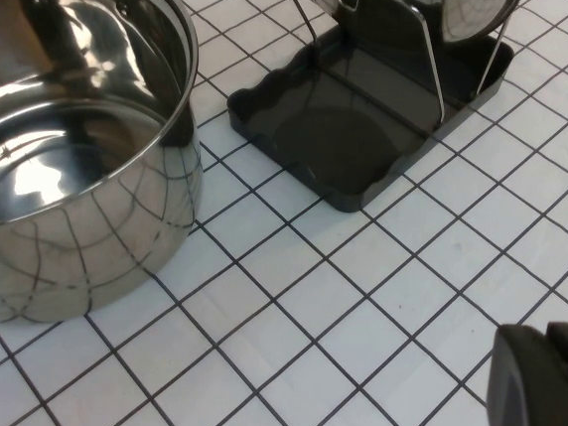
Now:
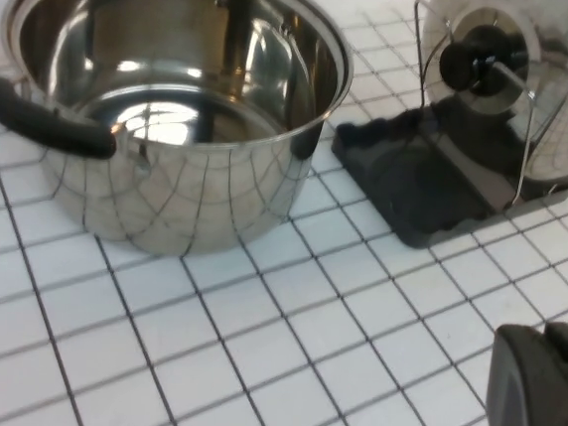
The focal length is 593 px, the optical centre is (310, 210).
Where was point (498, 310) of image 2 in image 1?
[449, 255]
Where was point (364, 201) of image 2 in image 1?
[280, 174]
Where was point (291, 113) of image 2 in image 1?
[165, 104]
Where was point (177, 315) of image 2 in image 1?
[95, 385]
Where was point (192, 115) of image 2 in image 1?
[58, 136]
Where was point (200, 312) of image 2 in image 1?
[120, 372]
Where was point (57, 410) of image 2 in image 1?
out of view
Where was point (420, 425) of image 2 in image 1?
[390, 424]
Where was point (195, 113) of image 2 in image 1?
[59, 132]
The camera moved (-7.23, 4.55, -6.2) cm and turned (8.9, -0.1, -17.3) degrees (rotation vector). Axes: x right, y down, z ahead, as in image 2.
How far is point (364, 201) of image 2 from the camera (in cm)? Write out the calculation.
In image 1: (280, 174)
Lens distortion: small
With the camera's turn undone = (280, 174) rotated by (-8.9, 0.1, 17.3) degrees = (279, 258)
Disparity in x = 279 − 364 = -85 px
Pixels from centre = 279 − 310 = -31 px
Depth = (focal length × move right − pixels from centre × move ahead) / disparity = (593 × (-7.23) − (-31) × (-6.2)) / (-85) = (-4287.39 − 192.2) / (-85) = -4479.59 / (-85) = 52.7 cm
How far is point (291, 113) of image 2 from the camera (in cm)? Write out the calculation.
In image 1: (165, 104)
Lens distortion: small
With the camera's turn undone = (165, 104) rotated by (-8.9, 0.1, 17.3) degrees = (193, 159)
Disparity in x = 193 − 291 = -98 px
Pixels from centre = 193 − 310 = -117 px
Depth = (focal length × move right − pixels from centre × move ahead) / disparity = (593 × (-7.23) − (-117) × (-6.2)) / (-98) = (-4287.39 − 725.4) / (-98) = -5012.79 / (-98) = 51.2 cm
